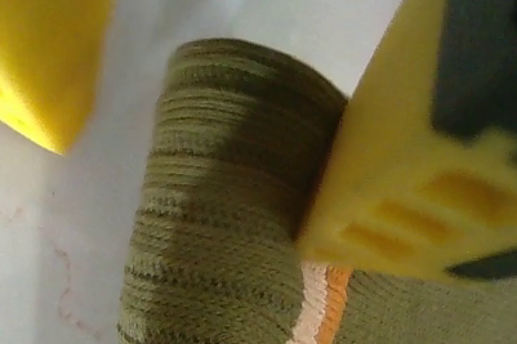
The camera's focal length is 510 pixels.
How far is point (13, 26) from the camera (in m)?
0.069
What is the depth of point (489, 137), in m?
0.040
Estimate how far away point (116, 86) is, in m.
0.121
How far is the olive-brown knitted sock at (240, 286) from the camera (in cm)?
9.2
